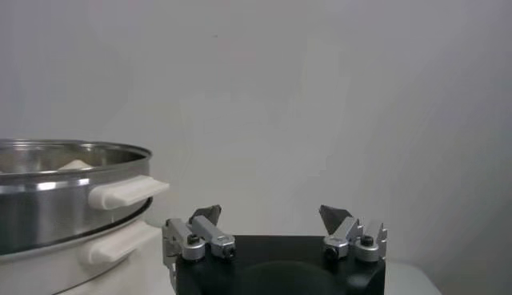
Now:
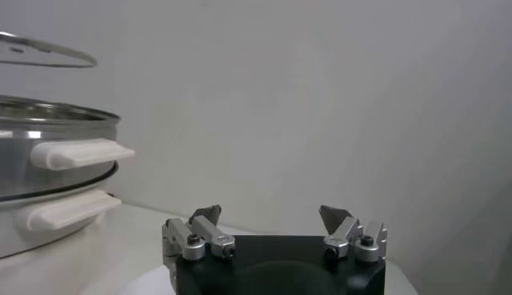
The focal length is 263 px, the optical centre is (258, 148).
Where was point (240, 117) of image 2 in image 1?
[256, 137]
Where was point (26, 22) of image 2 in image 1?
[55, 67]
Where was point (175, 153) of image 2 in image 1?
[197, 176]
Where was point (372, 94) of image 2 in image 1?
[380, 106]
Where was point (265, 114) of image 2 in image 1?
[279, 132]
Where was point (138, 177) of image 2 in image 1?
[164, 201]
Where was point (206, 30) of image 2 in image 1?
[217, 59]
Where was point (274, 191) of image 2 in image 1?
[294, 204]
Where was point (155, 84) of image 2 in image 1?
[174, 113]
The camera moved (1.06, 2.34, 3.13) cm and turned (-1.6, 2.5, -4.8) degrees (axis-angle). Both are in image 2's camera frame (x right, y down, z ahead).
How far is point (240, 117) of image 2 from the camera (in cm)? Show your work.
Same point in image 1: (256, 137)
Lens distortion: small
With the camera's turn undone = (256, 137) rotated by (1.6, -2.5, 4.8) degrees = (246, 129)
Disparity in y = 129 - 117 = 12 px
Pixels from centre = 129 - 148 = -19 px
Depth = (focal length * move down - pixels from centre * move ahead) / disparity = (263 * 2.34 - (-19) * 3.13) / 12 = (615.42 - (-59.47)) / 12 = 674.89 / 12 = 56.2 cm
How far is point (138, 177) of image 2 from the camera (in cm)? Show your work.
Same point in image 1: (164, 201)
Lens distortion: small
With the camera's turn undone = (164, 201) rotated by (1.6, -2.5, 4.8) degrees = (147, 186)
Disparity in x = 147 - 138 = 9 px, too small to triangulate
Depth by eye ≈ 60.7 cm
